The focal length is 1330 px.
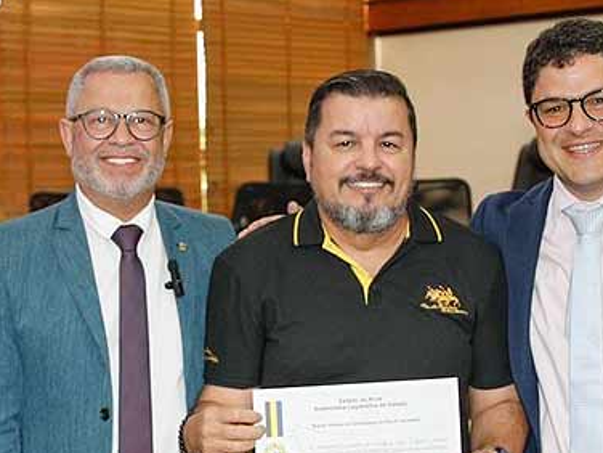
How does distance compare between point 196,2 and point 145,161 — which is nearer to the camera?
point 145,161

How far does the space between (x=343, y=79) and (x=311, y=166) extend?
15 centimetres

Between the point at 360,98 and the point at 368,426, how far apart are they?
528 millimetres

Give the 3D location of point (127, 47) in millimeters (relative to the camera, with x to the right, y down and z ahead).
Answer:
(-1330, -1360, 10170)

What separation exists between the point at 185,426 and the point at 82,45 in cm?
793

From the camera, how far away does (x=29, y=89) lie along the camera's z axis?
31.4 ft

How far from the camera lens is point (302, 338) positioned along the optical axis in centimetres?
216

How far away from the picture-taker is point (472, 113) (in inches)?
432

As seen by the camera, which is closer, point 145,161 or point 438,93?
point 145,161

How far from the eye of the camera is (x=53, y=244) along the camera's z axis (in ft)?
7.79

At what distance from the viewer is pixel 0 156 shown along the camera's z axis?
945cm

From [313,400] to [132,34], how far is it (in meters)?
8.37

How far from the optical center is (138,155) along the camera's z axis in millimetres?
2383

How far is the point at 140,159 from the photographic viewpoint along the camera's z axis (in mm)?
2387

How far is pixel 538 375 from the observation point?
2.35 m

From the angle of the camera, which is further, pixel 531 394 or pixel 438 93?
pixel 438 93

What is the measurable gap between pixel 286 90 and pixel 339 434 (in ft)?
30.1

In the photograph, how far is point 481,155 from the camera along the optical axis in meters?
11.0

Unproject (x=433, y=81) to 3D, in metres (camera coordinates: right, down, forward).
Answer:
(1.08, -1.19, 11.22)

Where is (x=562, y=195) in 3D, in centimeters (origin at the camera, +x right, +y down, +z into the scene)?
(47, -5, 244)

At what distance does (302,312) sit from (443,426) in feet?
0.95
